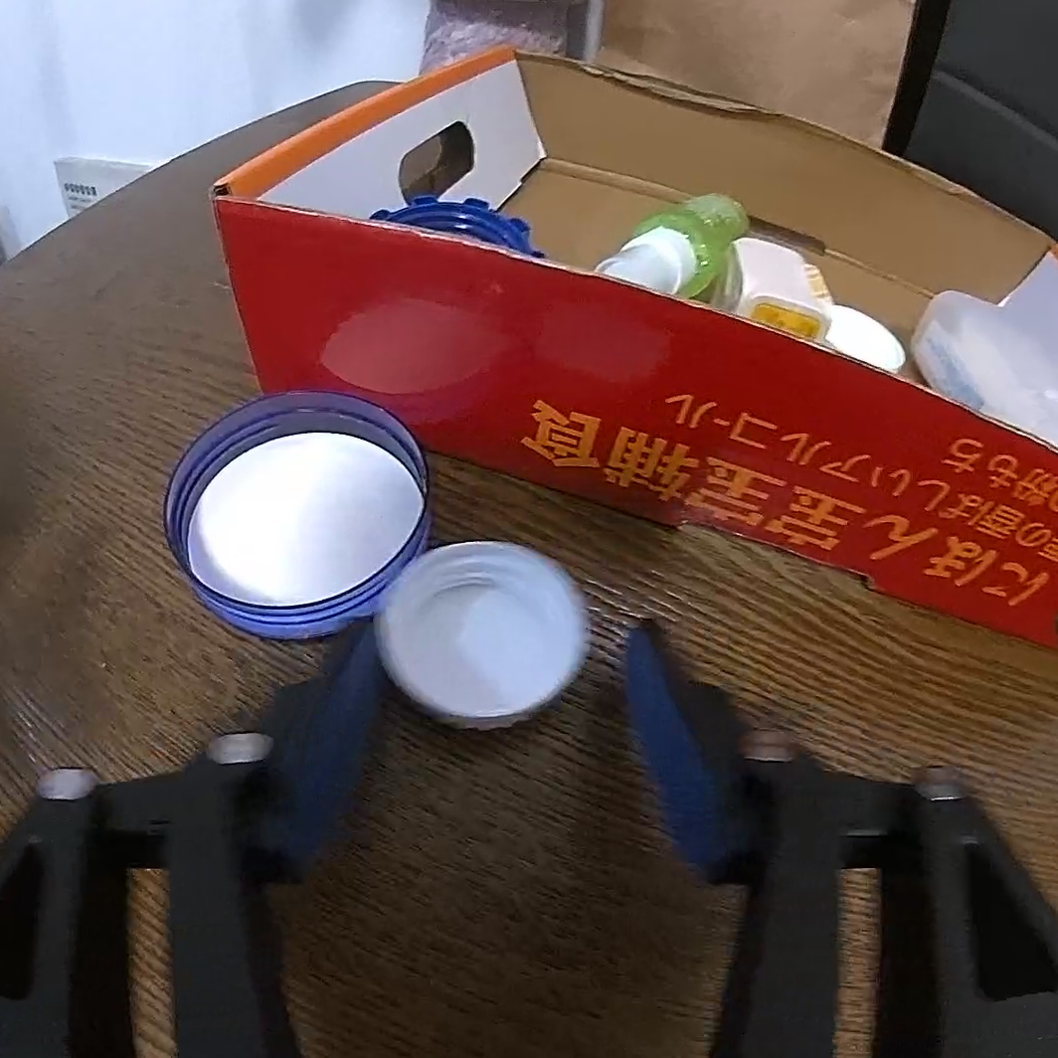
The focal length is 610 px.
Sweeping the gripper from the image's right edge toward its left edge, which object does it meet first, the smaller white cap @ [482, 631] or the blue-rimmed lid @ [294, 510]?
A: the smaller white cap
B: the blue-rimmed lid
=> A
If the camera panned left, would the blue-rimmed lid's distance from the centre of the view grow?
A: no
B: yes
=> A
